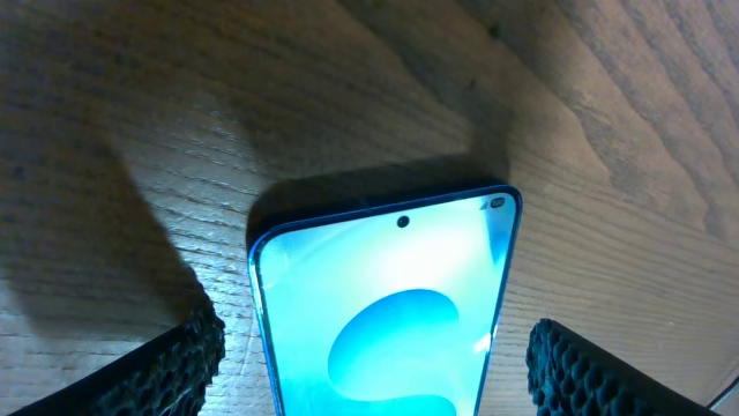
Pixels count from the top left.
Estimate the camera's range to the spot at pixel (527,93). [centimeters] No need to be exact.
10 centimeters
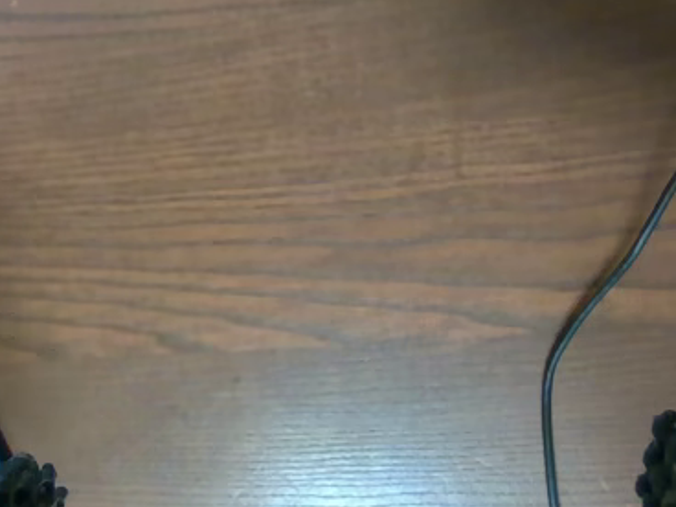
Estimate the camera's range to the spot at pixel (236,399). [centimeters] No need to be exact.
34 centimeters
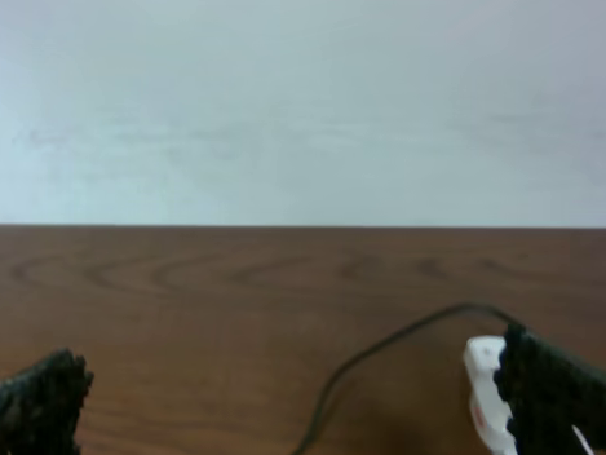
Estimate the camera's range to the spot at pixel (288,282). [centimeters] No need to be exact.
51 centimeters
